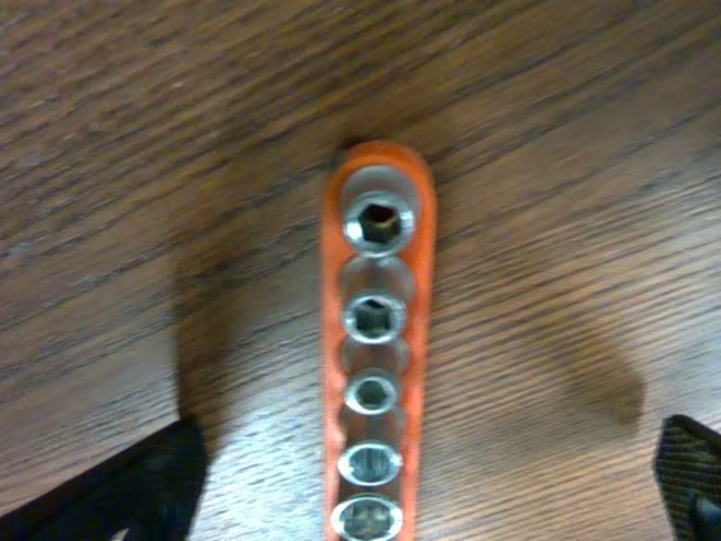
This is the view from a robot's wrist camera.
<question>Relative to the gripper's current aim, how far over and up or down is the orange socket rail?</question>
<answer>Left by 0.7 centimeters and up by 5.7 centimeters</answer>
